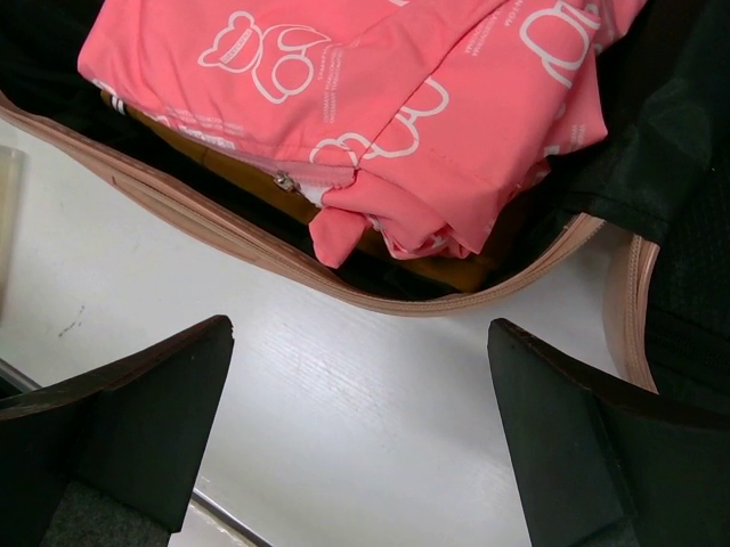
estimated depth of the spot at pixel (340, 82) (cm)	17.4
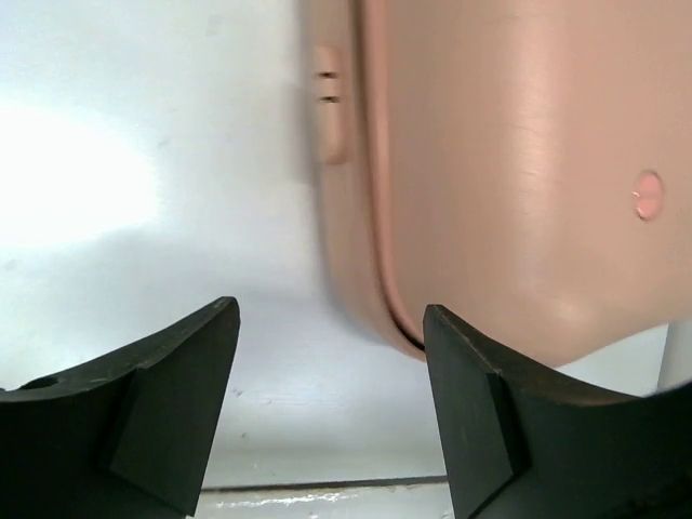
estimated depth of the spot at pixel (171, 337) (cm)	10.5
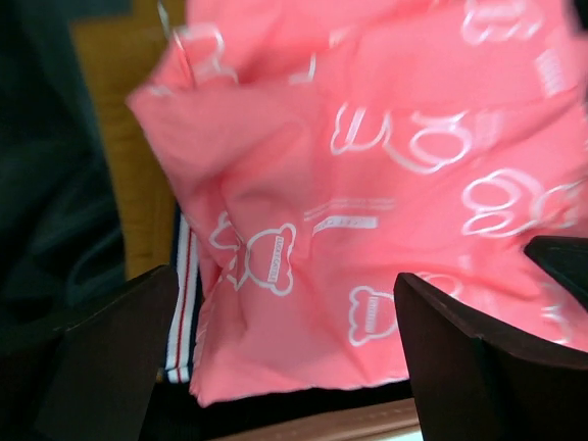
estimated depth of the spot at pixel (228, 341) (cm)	19.5
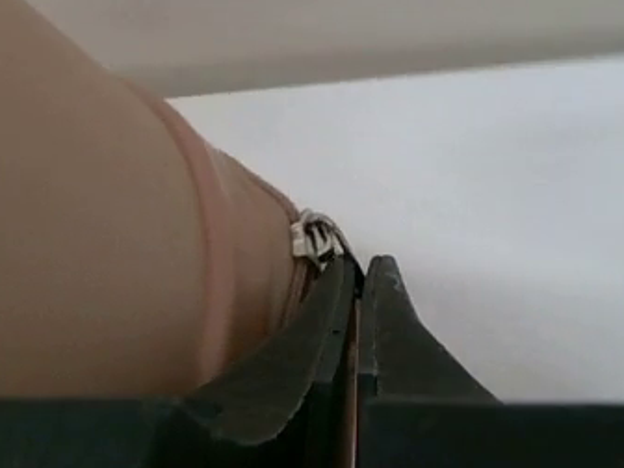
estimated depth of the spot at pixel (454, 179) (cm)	30.1
